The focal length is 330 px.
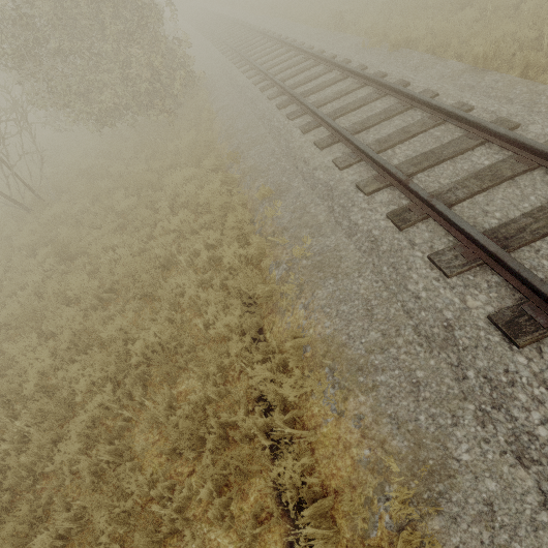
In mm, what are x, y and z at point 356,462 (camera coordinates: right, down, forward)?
(775, 1779, 3056)

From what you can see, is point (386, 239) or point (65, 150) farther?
point (65, 150)

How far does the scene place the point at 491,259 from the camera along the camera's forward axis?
356 cm

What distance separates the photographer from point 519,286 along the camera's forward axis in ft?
10.7

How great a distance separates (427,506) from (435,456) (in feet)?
1.23

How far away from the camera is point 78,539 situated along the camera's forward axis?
3744mm

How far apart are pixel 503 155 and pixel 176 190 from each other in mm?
6838

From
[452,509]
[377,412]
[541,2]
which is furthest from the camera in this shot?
[541,2]

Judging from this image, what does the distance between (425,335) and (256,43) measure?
640 inches

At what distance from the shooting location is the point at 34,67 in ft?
29.9

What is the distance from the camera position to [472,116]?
5.25m

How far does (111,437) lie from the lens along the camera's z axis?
14.1ft

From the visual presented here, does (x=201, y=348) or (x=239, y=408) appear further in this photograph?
(x=201, y=348)

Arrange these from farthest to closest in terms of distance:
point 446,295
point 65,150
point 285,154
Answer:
point 65,150, point 285,154, point 446,295

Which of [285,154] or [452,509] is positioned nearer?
[452,509]

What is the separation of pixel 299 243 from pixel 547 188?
3.19 metres

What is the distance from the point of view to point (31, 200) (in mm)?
11484

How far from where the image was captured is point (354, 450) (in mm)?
3118

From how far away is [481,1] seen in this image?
1050 cm

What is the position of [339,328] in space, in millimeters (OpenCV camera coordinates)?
(779, 648, 3896)

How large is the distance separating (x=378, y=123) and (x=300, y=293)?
4099mm

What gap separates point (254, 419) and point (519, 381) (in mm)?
2619

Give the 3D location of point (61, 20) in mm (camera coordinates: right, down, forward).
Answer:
(-6046, -7210, 9667)
